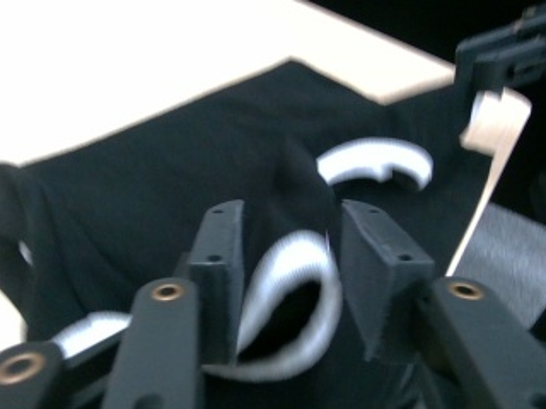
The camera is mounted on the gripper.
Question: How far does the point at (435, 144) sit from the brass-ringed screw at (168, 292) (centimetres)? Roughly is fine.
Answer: about 27 centimeters

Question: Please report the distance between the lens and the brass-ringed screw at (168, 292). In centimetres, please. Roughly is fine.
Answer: about 7 centimeters

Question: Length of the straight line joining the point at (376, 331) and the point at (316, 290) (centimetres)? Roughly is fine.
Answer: about 12 centimeters

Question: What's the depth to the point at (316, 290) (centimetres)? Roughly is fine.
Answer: about 20 centimeters

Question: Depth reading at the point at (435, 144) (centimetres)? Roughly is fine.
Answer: about 29 centimeters

